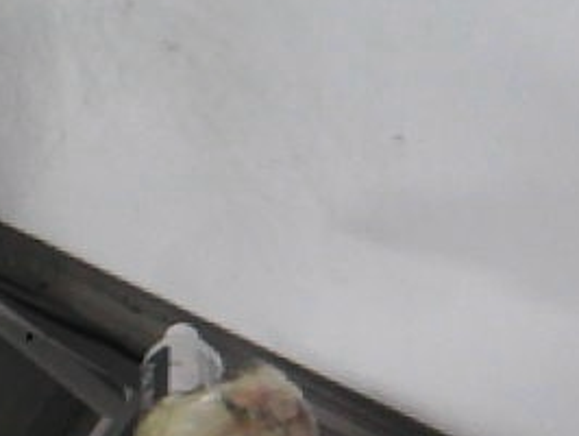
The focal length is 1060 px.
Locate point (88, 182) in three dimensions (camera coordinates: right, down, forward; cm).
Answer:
(-6.2, -1.1, 32.4)

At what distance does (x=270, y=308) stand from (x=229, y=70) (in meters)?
0.062

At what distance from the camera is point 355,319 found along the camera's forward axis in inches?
10.08

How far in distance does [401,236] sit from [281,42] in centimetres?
5.4

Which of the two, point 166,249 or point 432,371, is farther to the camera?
point 166,249

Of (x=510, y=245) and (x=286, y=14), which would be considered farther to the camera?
(x=286, y=14)

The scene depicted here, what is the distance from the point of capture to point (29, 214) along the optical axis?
35.1 cm

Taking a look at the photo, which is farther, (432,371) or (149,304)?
(149,304)

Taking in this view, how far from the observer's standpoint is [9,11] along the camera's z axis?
33.0cm

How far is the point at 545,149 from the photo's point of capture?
0.212 metres

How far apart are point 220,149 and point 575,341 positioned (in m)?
0.104

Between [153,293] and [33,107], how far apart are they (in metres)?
0.074

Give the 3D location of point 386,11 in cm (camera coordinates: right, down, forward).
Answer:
(2.0, -4.3, 23.0)

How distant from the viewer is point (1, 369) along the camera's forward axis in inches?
46.35

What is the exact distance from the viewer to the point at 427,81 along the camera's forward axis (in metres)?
0.227

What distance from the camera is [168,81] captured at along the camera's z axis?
28.3 cm

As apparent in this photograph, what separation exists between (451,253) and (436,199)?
0.012 meters

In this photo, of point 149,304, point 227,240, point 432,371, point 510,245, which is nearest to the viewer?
point 510,245

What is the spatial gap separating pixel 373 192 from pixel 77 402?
3.550 feet

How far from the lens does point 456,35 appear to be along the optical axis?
0.219 meters

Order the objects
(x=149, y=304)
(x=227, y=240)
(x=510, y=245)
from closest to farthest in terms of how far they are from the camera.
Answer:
1. (x=510, y=245)
2. (x=227, y=240)
3. (x=149, y=304)

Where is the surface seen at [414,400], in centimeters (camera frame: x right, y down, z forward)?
(2.9, 4.2, 24.9)

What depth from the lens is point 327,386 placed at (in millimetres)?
267
